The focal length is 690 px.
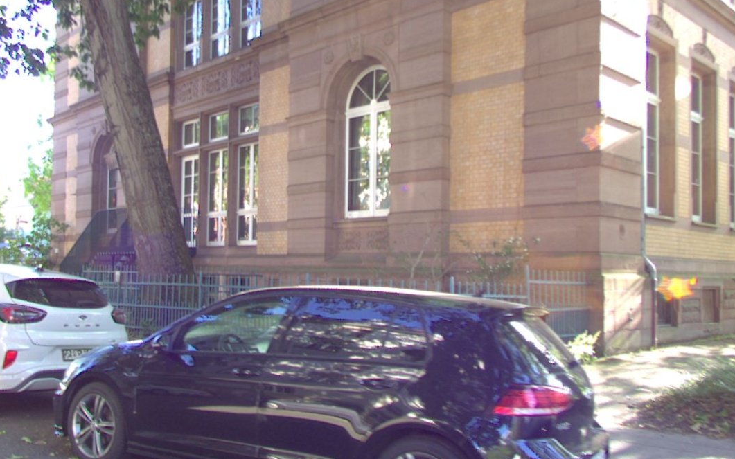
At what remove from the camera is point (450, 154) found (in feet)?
41.7

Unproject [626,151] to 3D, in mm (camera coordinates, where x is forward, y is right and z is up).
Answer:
(11549, 3924, 1156)

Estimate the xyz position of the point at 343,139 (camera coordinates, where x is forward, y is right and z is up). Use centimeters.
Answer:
(1462, -55, 183)

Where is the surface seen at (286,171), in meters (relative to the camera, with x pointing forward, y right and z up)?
(15.62, -1.86, 1.29)

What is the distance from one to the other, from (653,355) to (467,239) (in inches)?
120

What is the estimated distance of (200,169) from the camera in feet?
59.2

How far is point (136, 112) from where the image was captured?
1154cm

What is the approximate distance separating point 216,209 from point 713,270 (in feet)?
36.4

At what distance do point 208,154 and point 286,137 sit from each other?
3.47 m

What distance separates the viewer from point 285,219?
1552cm

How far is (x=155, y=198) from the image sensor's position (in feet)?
37.6

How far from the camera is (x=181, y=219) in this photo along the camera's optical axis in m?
11.7

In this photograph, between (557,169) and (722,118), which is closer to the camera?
(557,169)

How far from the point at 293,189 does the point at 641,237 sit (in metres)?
6.72

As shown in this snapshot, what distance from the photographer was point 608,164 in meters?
11.1

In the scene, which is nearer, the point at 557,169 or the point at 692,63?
the point at 557,169

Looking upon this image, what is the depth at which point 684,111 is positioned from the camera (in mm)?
13948

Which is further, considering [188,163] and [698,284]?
[188,163]

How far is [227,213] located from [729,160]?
36.4ft

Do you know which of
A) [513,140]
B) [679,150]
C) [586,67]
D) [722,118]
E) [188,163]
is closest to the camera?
[586,67]

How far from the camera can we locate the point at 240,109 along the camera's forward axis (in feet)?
57.0

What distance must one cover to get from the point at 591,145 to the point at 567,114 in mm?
641

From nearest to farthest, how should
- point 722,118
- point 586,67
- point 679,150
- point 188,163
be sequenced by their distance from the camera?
point 586,67, point 679,150, point 722,118, point 188,163
